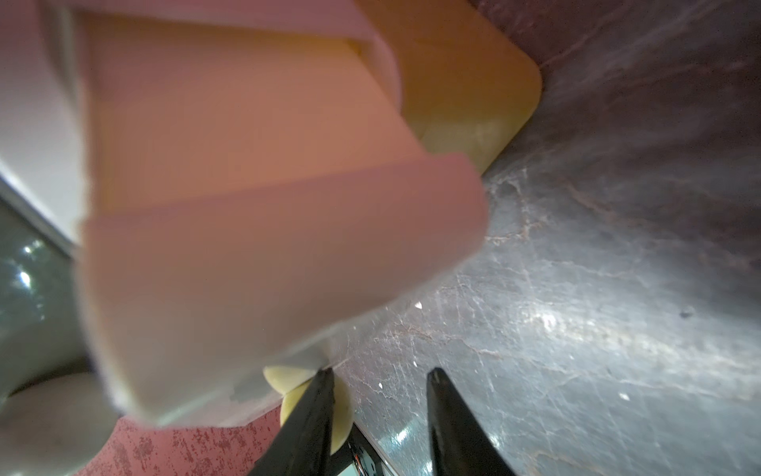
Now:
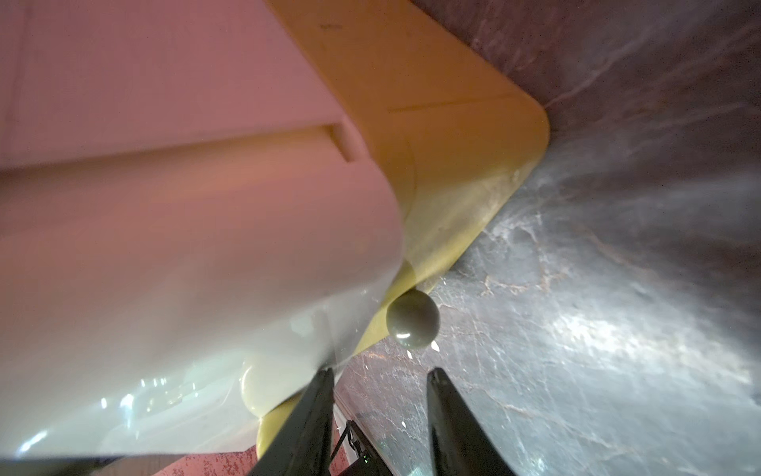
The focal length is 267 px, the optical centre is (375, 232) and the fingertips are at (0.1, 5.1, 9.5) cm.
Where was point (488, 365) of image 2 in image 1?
[467, 315]
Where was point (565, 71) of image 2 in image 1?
[559, 34]
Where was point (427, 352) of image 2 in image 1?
[410, 310]
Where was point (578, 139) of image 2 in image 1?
[565, 97]
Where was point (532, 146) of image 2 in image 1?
[526, 99]
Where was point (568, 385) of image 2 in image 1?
[536, 323]
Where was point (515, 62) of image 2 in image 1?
[516, 25]
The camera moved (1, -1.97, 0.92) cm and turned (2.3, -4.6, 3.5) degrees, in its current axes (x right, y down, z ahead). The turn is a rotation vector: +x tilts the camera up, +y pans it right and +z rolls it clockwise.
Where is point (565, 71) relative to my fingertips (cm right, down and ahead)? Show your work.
In image 1: (559, 34)
Lens distortion: small, but non-square pixels can throw off triangulation
Estimated depth ≈ 8.6 cm
Right of the camera ≈ 6.2 cm
Down from the camera ≈ -4.9 cm
Offset = (right, down, depth) - fingertips = (6.2, -4.9, 8.6) - (0.1, 5.1, 9.5) = (6.1, -10.0, -0.9) cm
Between the fingers? no
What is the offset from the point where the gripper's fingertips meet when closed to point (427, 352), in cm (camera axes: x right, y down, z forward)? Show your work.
In image 1: (410, 310)
Lens distortion: small, but non-square pixels can throw off triangulation
Estimated depth ≈ 21.1 cm
Right of the camera ≈ 4.1 cm
Down from the camera ≈ 8.8 cm
Offset = (right, down, depth) - fingertips = (4.1, 8.8, 21.1) - (0.1, 5.1, 9.5) = (4.0, 3.7, 11.6) cm
Between the fingers? no
